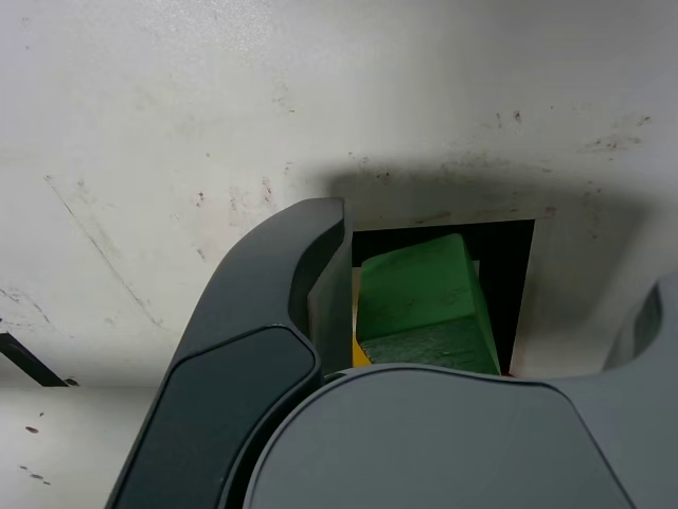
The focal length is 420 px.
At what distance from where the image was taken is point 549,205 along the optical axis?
0.142 meters

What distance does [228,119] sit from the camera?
0.132 metres

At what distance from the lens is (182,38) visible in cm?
11.6

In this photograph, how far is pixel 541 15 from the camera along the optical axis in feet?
0.341

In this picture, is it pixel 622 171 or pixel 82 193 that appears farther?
pixel 82 193

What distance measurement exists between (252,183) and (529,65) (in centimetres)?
9.4

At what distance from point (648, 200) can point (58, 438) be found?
41.5cm

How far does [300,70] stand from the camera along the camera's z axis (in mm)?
119

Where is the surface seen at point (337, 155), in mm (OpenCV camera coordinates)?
(1, -33, 137)

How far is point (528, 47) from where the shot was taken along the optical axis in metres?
0.109

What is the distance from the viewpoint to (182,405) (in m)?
0.066

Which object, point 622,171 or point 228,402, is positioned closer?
point 228,402

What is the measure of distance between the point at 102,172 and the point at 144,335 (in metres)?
0.102

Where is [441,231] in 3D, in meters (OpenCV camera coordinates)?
(0.039, -0.009, 0.154)

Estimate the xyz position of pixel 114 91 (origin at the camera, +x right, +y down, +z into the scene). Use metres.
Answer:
(-0.069, -0.051, 0.129)

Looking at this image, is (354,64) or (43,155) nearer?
(354,64)

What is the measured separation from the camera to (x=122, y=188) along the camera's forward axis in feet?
0.506

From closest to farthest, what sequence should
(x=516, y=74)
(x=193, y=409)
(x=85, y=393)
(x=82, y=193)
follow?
(x=193, y=409) → (x=516, y=74) → (x=82, y=193) → (x=85, y=393)

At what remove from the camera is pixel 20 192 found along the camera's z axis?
0.525 ft

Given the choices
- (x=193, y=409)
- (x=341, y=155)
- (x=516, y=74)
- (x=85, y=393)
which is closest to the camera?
(x=193, y=409)

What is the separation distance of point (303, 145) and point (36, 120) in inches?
3.57

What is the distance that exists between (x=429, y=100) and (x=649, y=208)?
8.6 cm

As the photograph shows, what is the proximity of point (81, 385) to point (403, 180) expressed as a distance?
250mm
